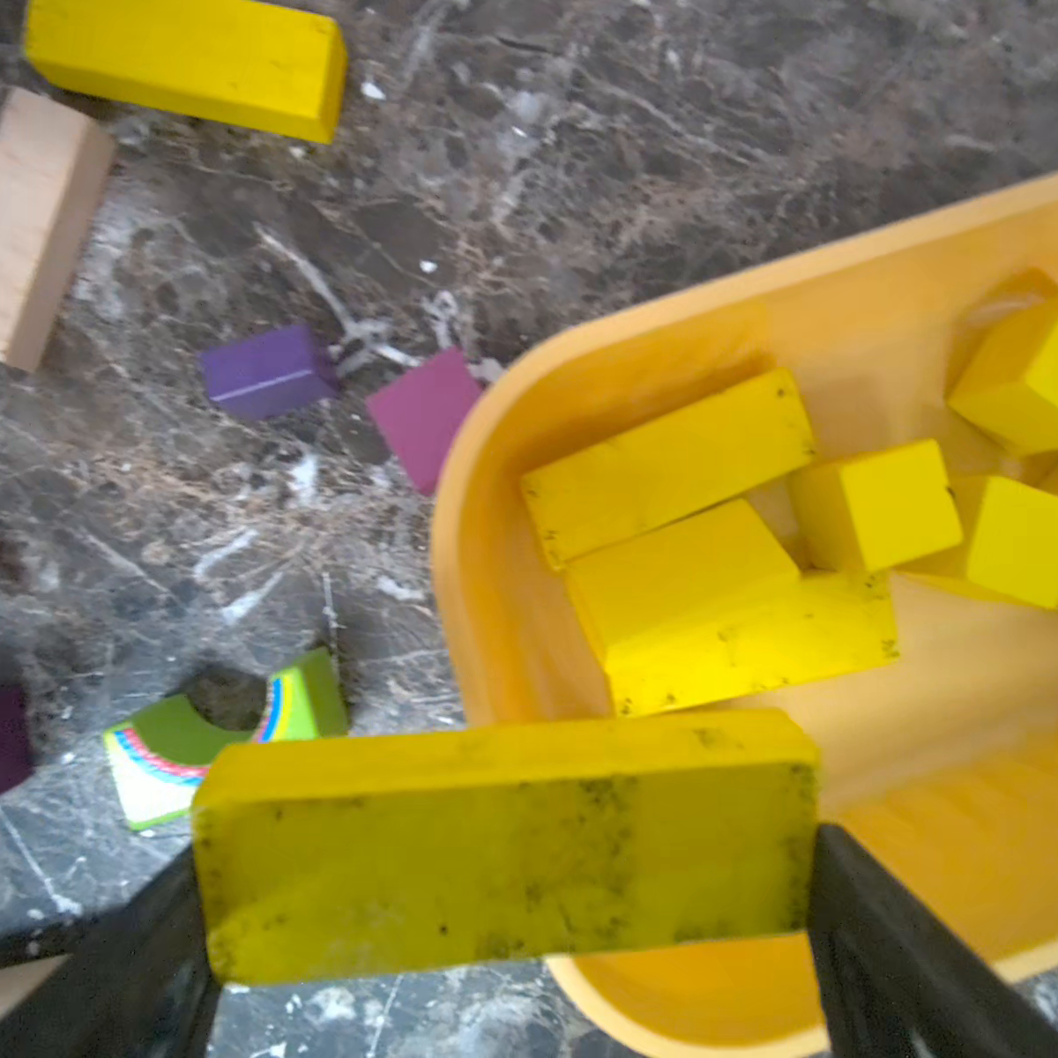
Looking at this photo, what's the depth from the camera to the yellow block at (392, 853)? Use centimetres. 8.3 centimetres
